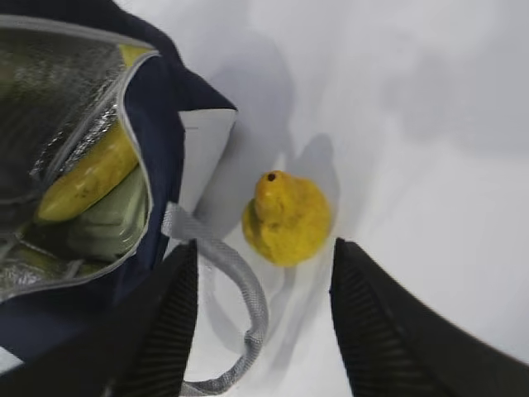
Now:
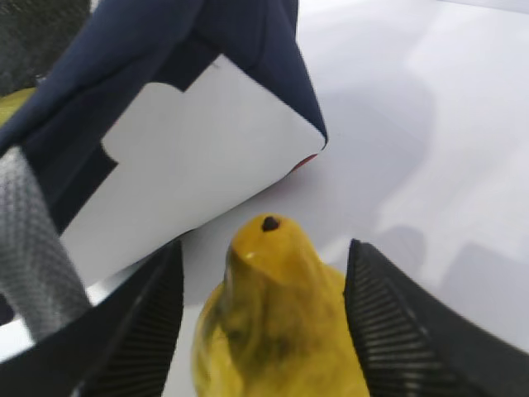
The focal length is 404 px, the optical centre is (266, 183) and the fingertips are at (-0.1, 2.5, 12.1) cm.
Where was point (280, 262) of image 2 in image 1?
[283, 190]
